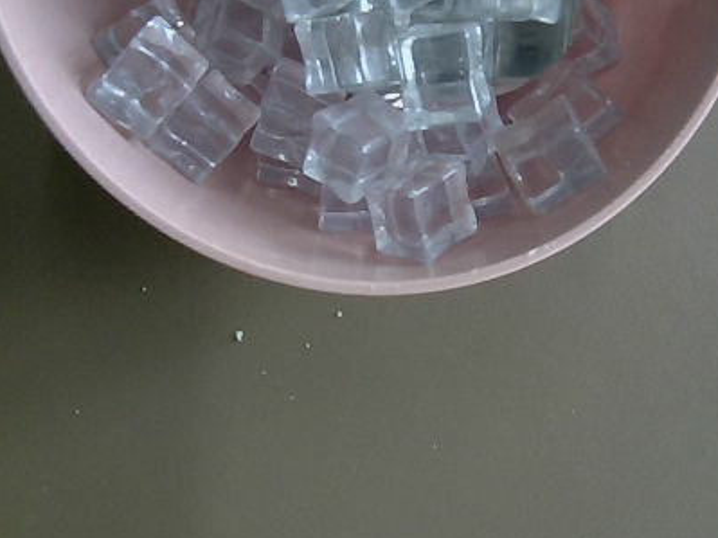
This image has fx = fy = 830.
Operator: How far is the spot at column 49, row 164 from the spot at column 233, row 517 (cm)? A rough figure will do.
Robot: approximately 15 cm
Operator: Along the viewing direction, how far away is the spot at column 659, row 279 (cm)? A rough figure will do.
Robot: approximately 31 cm
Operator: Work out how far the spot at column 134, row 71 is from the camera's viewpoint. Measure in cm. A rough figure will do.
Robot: approximately 23 cm
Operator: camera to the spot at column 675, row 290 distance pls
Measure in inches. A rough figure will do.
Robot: approximately 12 in
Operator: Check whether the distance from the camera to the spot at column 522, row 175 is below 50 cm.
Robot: yes
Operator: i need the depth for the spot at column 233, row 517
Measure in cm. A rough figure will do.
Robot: approximately 32 cm
